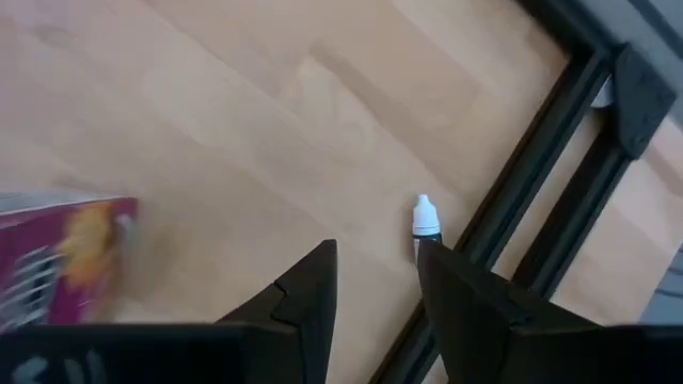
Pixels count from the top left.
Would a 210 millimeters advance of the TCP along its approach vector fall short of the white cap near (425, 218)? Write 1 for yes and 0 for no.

0

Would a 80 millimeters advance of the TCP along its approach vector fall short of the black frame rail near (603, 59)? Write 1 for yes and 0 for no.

1

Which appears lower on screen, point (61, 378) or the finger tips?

Point (61, 378)

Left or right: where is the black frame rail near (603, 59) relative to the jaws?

Right

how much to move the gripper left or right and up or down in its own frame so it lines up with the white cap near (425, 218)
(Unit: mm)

44 millimeters right, 40 millimeters down

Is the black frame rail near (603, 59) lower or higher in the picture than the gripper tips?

Higher

